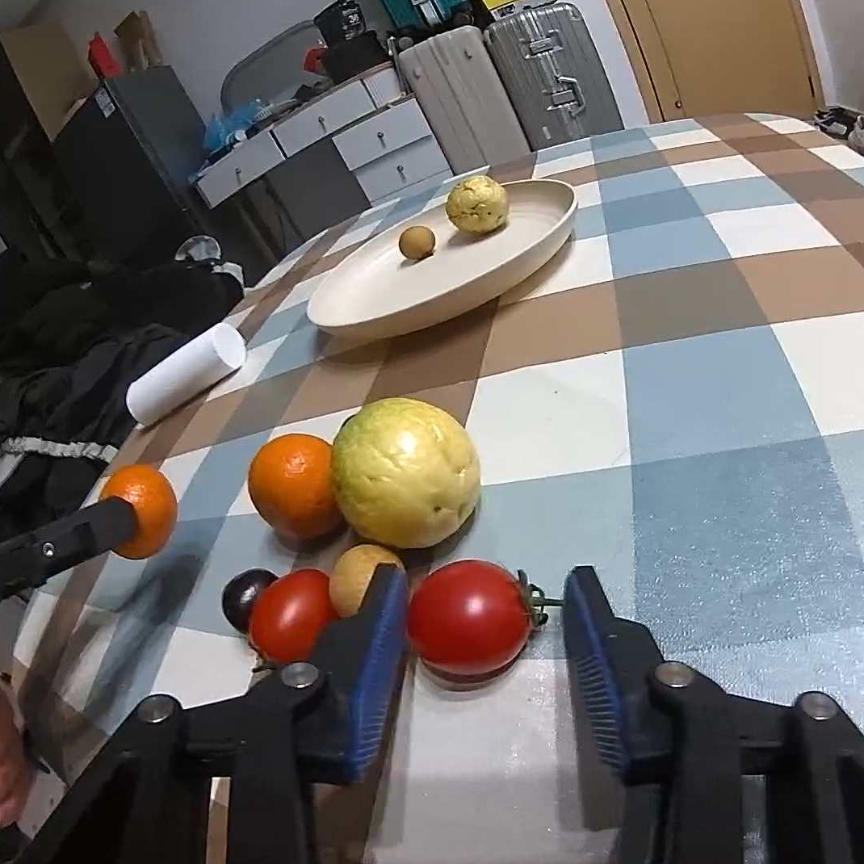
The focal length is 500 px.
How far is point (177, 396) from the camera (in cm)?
38.7
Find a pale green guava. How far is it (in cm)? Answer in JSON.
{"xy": [407, 472], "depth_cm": 14.6}
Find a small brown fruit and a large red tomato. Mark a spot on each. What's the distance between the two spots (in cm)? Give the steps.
Small brown fruit: pixel (417, 242), depth ~ 36.3 cm
Large red tomato: pixel (470, 618), depth ~ 11.8 cm
Difference across the image ~ 21.7 cm
Depth difference = 36.3 - 11.8 = 24.5 cm
Total distance = sqrt(difference across the image**2 + depth difference**2) = sqrt(21.7**2 + 24.5**2) = 32.7 cm
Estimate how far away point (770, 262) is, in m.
0.211
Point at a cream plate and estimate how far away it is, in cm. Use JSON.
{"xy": [381, 299], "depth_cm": 34.5}
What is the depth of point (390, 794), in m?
0.115
